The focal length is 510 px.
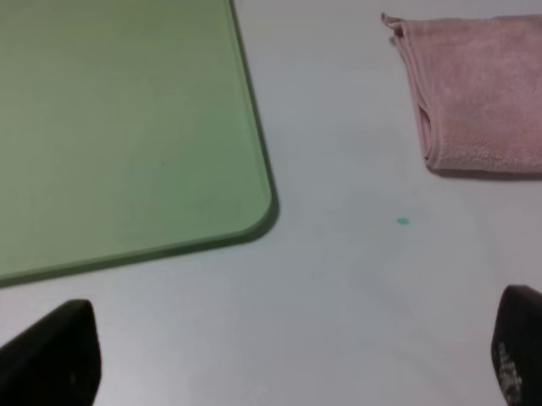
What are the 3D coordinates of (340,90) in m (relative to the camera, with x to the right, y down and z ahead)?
(0.065, -0.101, 0.477)

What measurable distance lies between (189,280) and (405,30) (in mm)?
300

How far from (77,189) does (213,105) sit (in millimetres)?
140

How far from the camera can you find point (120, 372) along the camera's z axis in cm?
35.0

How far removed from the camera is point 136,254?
0.396 metres

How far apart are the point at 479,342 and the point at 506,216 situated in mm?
106

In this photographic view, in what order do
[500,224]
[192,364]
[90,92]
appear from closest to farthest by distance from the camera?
[192,364] < [500,224] < [90,92]

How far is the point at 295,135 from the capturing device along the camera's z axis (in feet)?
1.483

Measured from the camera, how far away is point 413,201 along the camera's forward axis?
0.411m

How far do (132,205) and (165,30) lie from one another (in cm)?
21.1

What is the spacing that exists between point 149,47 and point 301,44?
15.2 centimetres

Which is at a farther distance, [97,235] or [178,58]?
[178,58]

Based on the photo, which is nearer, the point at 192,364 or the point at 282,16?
the point at 192,364

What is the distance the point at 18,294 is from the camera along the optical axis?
386 millimetres

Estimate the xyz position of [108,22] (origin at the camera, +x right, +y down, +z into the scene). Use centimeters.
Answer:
(-16.8, -18.5, 53.9)

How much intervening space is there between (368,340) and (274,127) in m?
0.202

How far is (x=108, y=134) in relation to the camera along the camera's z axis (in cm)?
45.8

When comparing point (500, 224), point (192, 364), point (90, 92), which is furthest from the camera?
point (90, 92)

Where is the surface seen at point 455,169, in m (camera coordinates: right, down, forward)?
(0.152, -0.025, 0.426)

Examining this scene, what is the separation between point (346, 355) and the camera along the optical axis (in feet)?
1.144

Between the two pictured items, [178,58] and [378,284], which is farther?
[178,58]

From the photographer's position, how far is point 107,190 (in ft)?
1.402

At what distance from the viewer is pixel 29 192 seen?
431mm
